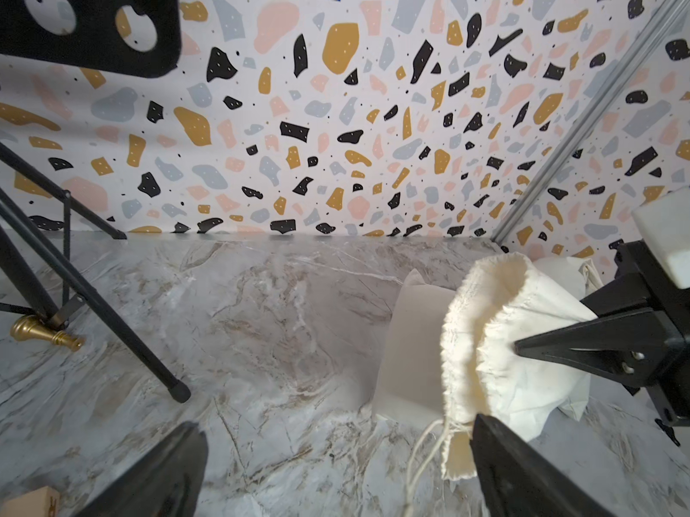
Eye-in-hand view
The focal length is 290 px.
The straight-line distance between the surface at x=635, y=125 and the surface at x=190, y=321 is 93.6 centimetres.
The straight-line distance between the surface at x=307, y=454 and the surface at x=231, y=220 is 40.9 centimetres.
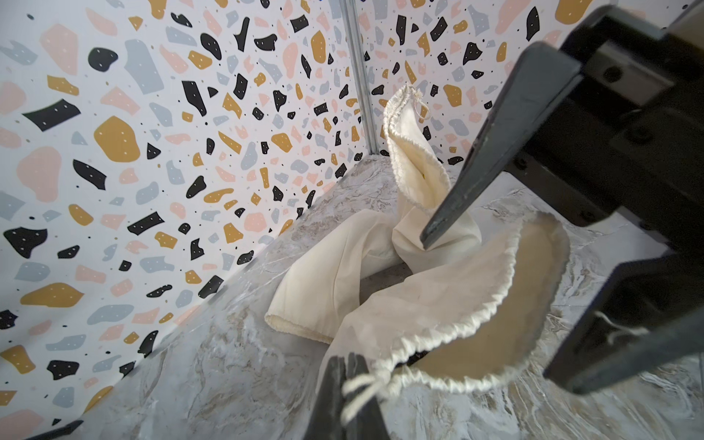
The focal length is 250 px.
The straight-line distance between the surface at x=178, y=274 and the surface at x=296, y=129 is 42.0 centimetres.
The straight-line distance between the surface at x=117, y=91 and the surface at x=425, y=105 is 68.2 centimetres.
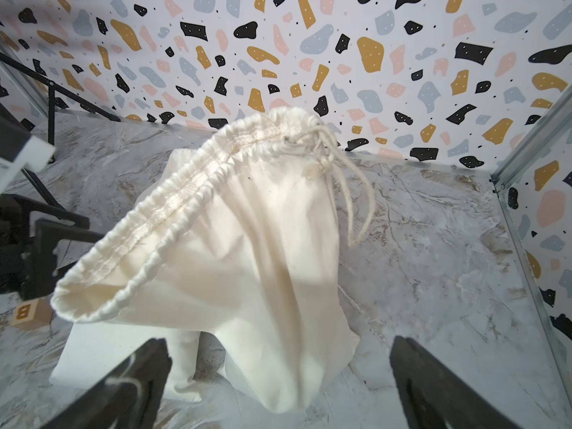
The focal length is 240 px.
The straight-line distance between the surface at x=476, y=331 and the surface at x=90, y=218 is 67.2 centimetres.
The straight-line distance between the surface at x=59, y=33 and the surface at x=186, y=339 is 68.1 centimetres.
